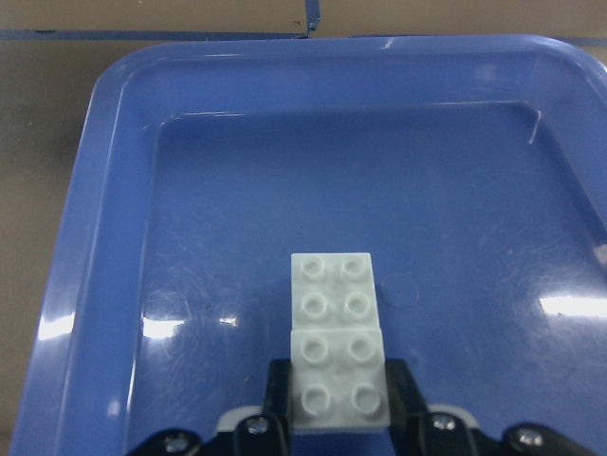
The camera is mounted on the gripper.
What is the direct line distance between point 211,82 and point 122,117?
A. 0.02 m
B. 0.03 m
C. 0.09 m
D. 0.05 m

D

Find the depth of point 296,401.
A. 0.09 m
B. 0.23 m
C. 0.14 m

C

Distance from camera to point 211,82: does it exceed 0.5 m?
A. No
B. Yes

A

In terms of depth, which comes first from the camera: point 122,117 or point 413,429?
A. point 122,117
B. point 413,429

B

What's the distance from my viewpoint to point 331,237?
A. 0.32 m
B. 0.13 m
C. 0.21 m

C

Could you estimate how far point 360,232 is from the camera?
A. 0.50 m
B. 0.21 m
C. 0.13 m
D. 0.32 m

B

